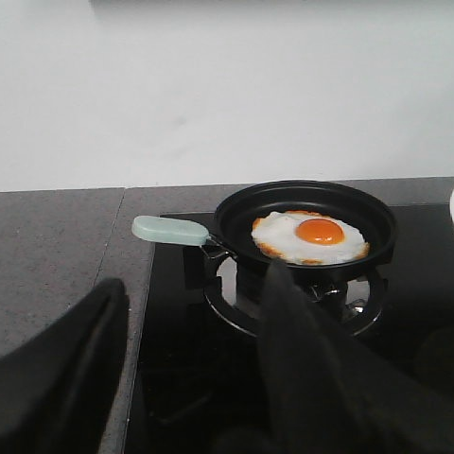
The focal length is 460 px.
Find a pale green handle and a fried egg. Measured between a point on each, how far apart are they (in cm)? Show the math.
Pale green handle: at (154, 229), depth ≈ 36.7 cm
Fried egg: at (299, 236), depth ≈ 42.8 cm
Gap across the image ≈ 12.8 cm
Depth gap = 42.8 - 36.7 = 6.1 cm
Straight-line distance = √(gap across the image² + depth gap²) = √(12.8² + 6.1²) = 14.2 cm
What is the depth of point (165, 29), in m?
0.62
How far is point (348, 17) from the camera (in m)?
0.61
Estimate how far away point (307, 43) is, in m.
0.63
